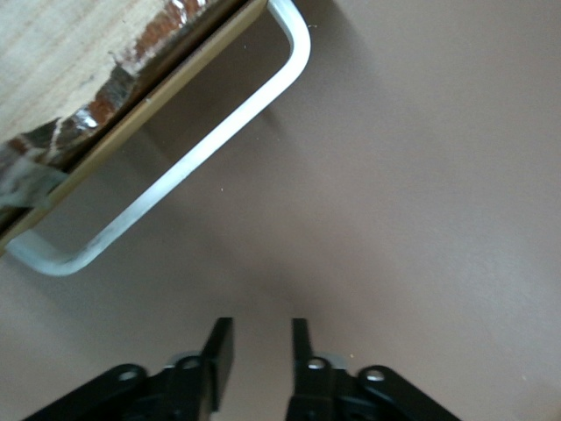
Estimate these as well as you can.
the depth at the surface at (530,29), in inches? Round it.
11 in.
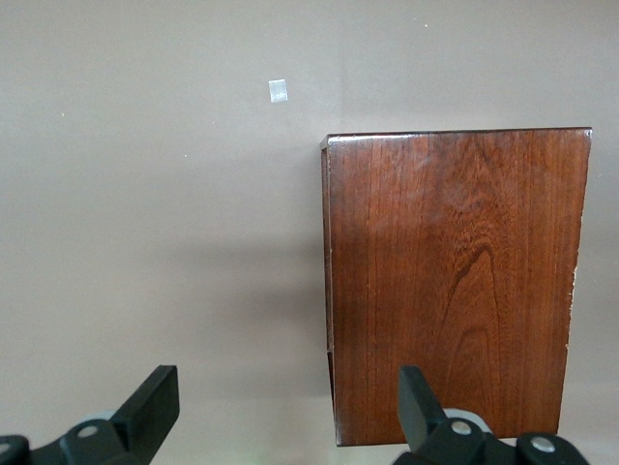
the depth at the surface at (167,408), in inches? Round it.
6 in.
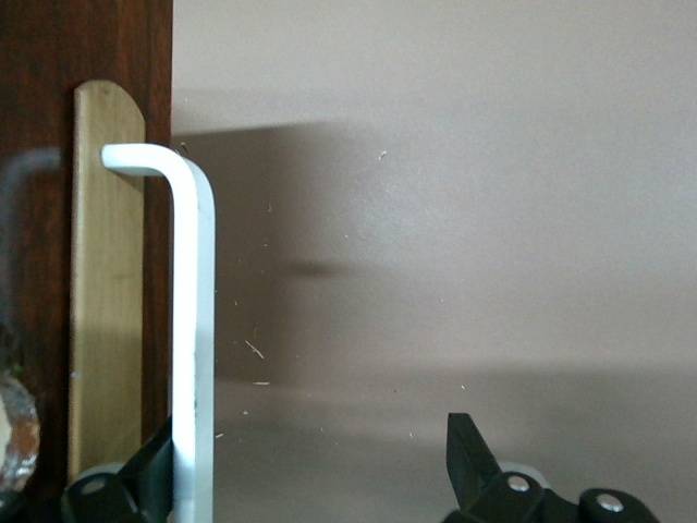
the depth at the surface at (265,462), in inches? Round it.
11 in.
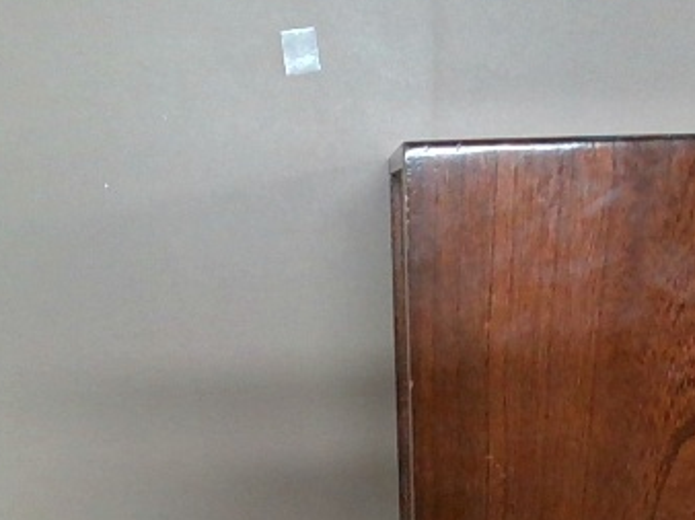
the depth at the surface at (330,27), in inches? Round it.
22 in.
